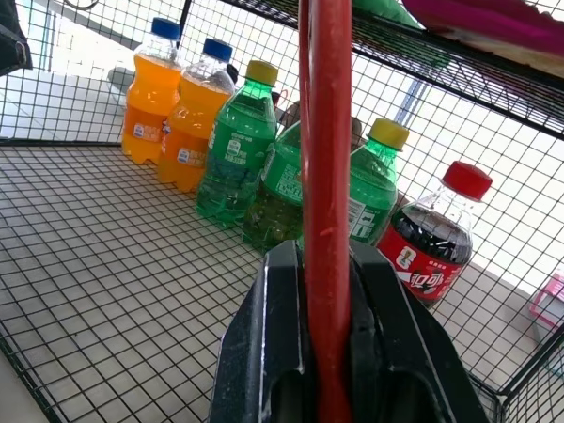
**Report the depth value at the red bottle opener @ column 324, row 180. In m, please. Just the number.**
0.061

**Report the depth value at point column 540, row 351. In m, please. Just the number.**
0.288

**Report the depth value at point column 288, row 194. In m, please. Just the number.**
0.322

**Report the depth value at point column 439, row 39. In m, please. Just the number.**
0.134

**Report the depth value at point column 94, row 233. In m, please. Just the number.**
0.298

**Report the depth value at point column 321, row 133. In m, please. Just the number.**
0.061

